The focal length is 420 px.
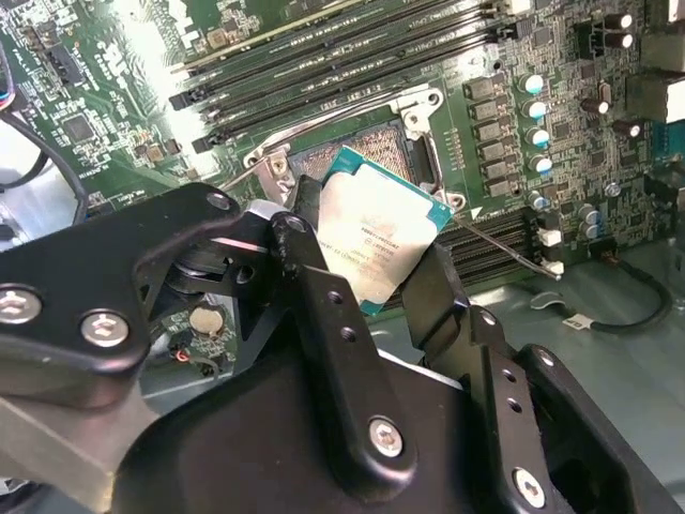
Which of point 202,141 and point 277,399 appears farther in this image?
point 202,141

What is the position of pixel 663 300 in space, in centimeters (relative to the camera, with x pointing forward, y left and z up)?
(20.6, -15.9, -2.2)

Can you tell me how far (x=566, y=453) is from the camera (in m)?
0.096

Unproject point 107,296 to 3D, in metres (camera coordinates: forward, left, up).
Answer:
(0.065, 0.036, -0.006)

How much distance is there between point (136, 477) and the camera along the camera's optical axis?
2.01 inches

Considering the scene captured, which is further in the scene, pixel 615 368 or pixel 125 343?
pixel 615 368

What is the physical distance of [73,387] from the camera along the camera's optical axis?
0.056m

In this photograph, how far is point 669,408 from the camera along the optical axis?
6.44 inches

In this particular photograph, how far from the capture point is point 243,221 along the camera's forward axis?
114mm

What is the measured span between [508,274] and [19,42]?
0.905 feet

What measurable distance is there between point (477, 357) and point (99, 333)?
0.079 meters

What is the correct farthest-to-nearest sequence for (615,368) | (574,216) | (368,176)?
1. (574,216)
2. (615,368)
3. (368,176)

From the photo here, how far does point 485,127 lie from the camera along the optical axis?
0.206 m

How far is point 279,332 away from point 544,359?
70 mm

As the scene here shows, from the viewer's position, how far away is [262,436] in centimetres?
6.1

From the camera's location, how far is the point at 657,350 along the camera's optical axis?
7.40 inches

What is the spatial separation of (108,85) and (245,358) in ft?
0.554

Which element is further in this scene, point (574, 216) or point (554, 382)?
point (574, 216)

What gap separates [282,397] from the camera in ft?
0.224

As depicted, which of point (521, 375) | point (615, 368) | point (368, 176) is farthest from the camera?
point (615, 368)

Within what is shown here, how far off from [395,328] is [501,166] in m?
0.111

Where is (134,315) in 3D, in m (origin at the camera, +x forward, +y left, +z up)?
(0.065, 0.032, -0.009)

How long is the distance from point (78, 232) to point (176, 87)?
0.493 feet
